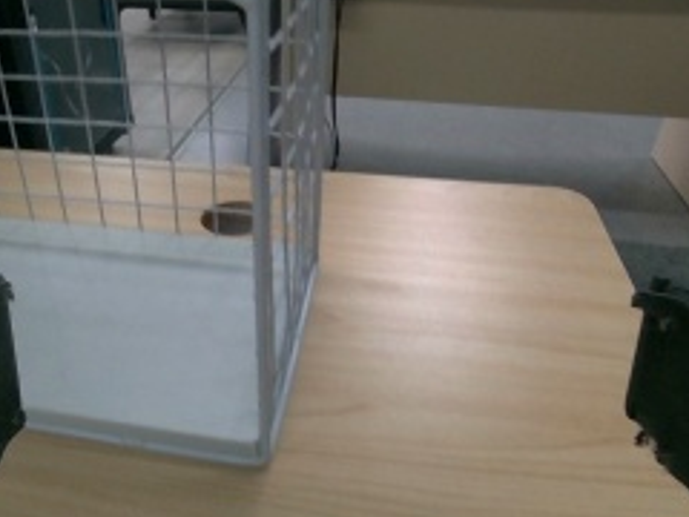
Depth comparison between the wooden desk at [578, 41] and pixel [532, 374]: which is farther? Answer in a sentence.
The wooden desk at [578, 41] is the farther one.
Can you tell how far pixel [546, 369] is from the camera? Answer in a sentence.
Pixel [546, 369] sits about 32.0 centimetres away.
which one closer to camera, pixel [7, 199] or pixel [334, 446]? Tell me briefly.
pixel [334, 446]
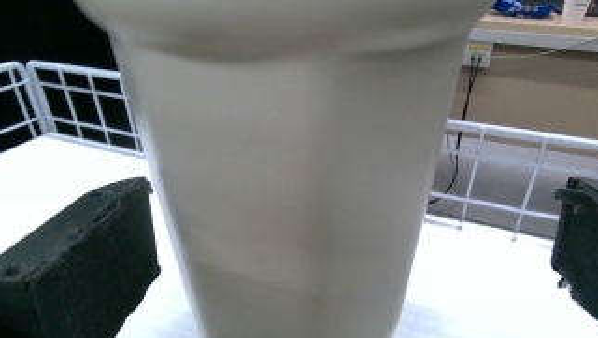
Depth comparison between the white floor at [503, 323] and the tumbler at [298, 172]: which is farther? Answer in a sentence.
The white floor is the farther one.
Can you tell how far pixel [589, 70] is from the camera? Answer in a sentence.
Pixel [589, 70] sits about 120.7 centimetres away.
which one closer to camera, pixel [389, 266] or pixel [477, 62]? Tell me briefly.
pixel [389, 266]
